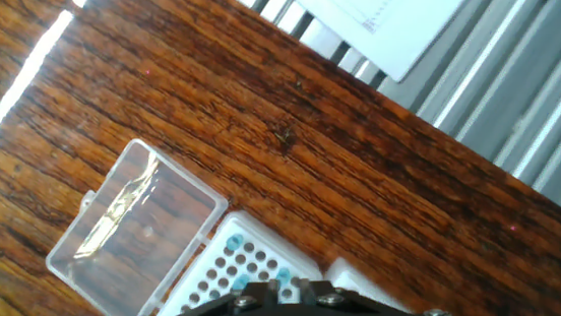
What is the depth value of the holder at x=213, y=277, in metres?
Estimated at 0.335 metres.
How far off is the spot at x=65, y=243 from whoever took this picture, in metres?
0.384 metres from the camera.
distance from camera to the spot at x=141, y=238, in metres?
It's about 0.389 metres away.
